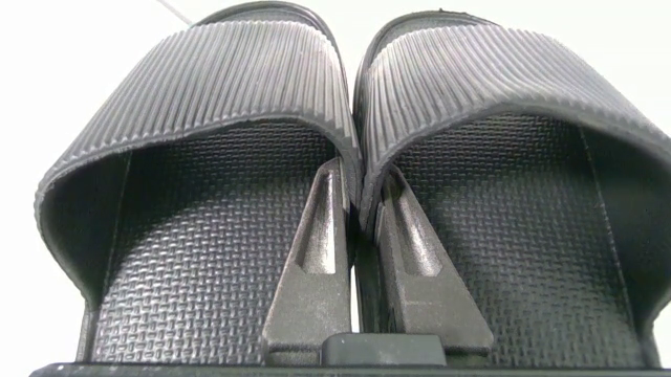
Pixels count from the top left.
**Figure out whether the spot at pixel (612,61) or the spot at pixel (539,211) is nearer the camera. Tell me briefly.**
The closer one is the spot at pixel (539,211).

